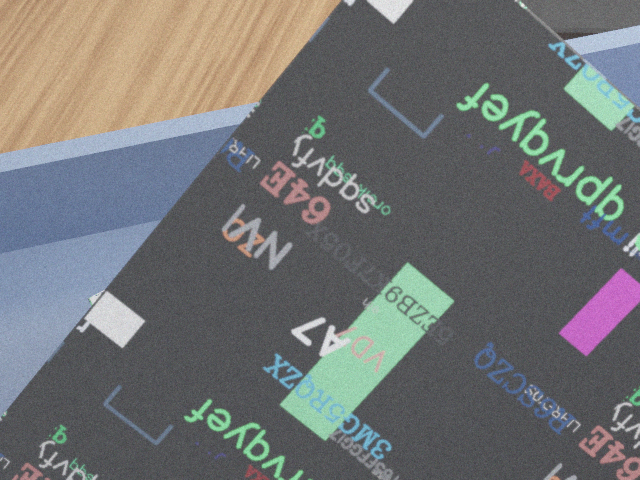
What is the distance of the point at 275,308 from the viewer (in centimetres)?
30.9

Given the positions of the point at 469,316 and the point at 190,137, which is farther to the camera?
the point at 190,137

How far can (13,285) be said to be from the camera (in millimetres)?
545

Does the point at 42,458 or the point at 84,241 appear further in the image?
the point at 84,241

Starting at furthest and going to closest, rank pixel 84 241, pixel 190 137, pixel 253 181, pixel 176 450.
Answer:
pixel 84 241 > pixel 190 137 > pixel 176 450 > pixel 253 181

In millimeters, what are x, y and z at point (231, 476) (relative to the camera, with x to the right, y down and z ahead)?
(-29, 77, 323)

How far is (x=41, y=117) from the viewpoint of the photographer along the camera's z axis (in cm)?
60.8

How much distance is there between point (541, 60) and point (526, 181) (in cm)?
3.6

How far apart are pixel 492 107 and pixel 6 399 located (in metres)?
0.33

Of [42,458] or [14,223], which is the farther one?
[14,223]

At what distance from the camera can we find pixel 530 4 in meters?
0.63

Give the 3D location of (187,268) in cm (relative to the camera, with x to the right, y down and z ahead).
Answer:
(-4.1, 0.9, 30.6)

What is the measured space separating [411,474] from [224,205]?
10.6 centimetres

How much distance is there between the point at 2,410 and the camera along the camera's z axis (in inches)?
19.97

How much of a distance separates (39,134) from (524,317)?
387 mm

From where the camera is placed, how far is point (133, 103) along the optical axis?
61.1 centimetres

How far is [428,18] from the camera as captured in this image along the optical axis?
0.936 ft

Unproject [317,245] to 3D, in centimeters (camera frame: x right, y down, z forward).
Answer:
(-0.1, 0.2, 30.3)

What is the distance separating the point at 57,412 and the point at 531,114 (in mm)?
176

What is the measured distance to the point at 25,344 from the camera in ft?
1.73

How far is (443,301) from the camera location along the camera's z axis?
1.003 feet

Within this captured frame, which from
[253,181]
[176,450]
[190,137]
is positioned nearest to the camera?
[253,181]

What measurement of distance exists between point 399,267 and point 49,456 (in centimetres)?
13.1
